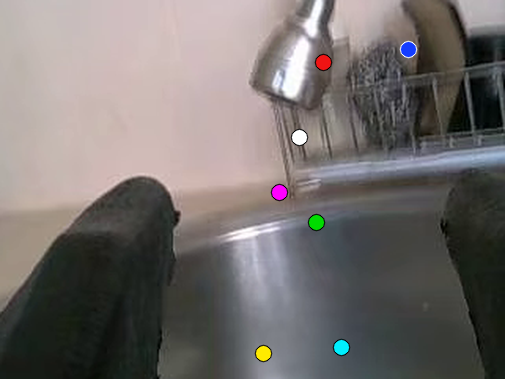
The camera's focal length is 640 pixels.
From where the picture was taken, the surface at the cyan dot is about 49.6 centimeters away.
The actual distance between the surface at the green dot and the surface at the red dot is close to 19.1 centimeters.
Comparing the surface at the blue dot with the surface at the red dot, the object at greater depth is the surface at the blue dot.
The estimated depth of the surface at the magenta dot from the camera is 58.9 centimeters.
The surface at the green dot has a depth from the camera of 50.1 centimeters.
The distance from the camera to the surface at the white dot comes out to 55.5 centimeters.
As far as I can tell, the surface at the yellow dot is 50.1 centimeters from the camera.
